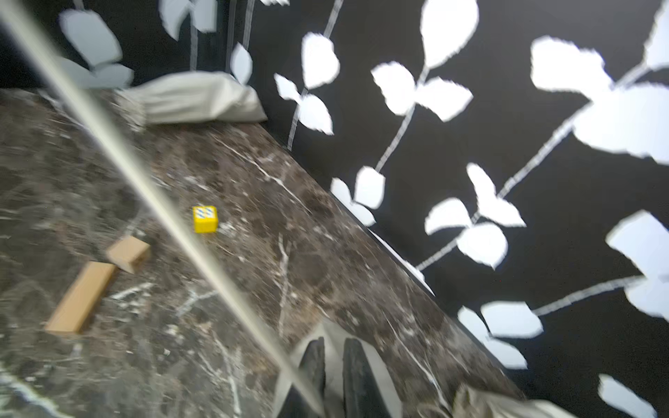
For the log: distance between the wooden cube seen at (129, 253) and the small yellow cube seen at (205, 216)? ~0.101 meters
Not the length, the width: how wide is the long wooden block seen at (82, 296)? ~0.033 meters
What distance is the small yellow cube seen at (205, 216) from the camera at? ~0.363 meters
